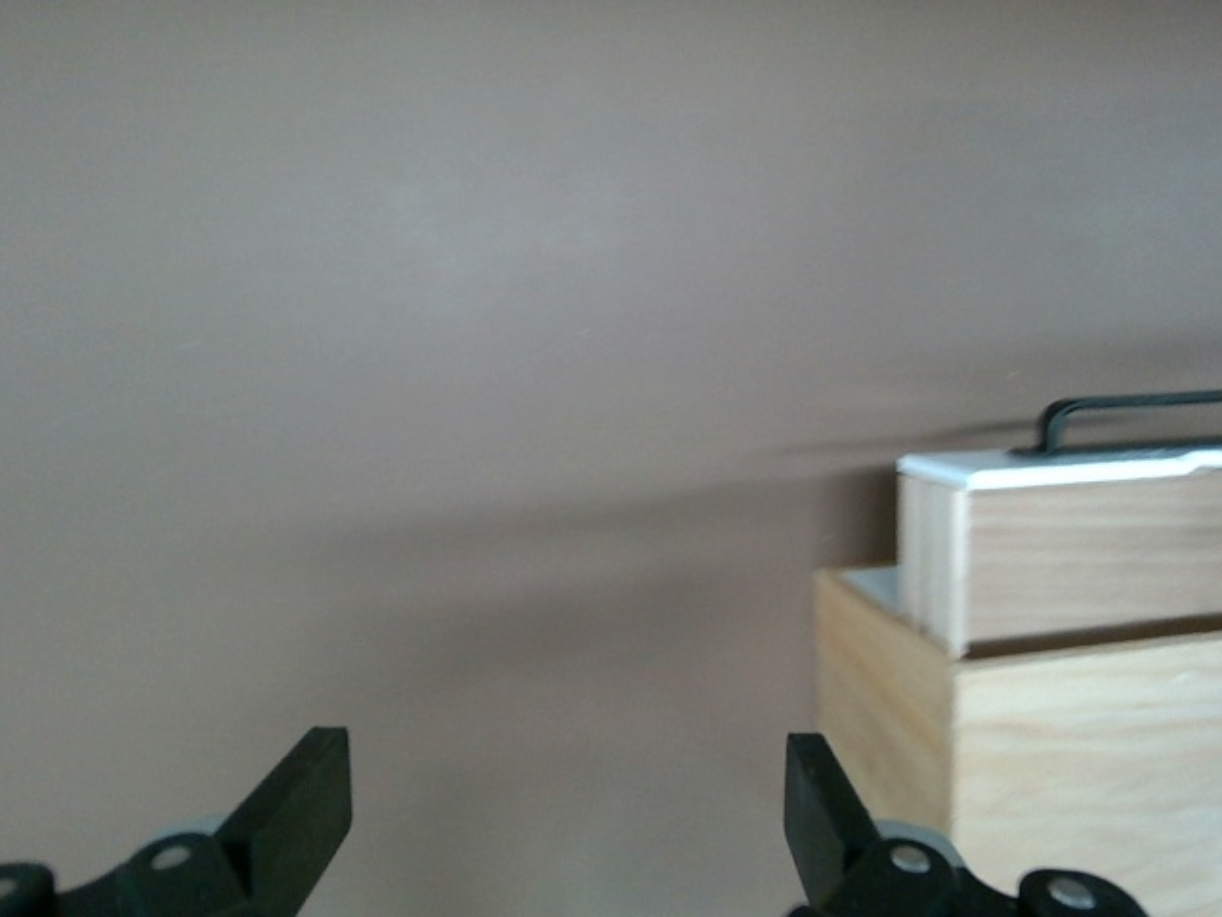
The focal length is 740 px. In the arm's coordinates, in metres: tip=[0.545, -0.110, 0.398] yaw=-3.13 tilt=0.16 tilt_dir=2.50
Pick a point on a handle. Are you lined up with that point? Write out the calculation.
Handle: at (1054, 419)
Going straight down, the gripper lands at: (536, 454)
Offset right in the image: about 0.327 m
Offset up in the image: about 0.029 m
Image right, in the arm's axes = (cos(yaw), sin(yaw)) = (cos(-3.13), sin(-3.13)) = (-1.000, -0.012)
Image up, in the arm's axes = (-sin(yaw), cos(yaw)) = (0.012, -1.000)
Move = offset right * image right + offset up * image up = 0.327 * (-1.000, -0.012) + 0.029 * (0.012, -1.000) = (-0.327, -0.033) m
New position = tip + move = (0.545, -0.110) + (-0.327, -0.033) = (0.218, -0.143) m
Distance to move = sqrt((-0.327)^2 + (-0.033)^2) = 0.329 m
Lined up (within 0.02 m)? 0.329 >= 0.02, so no
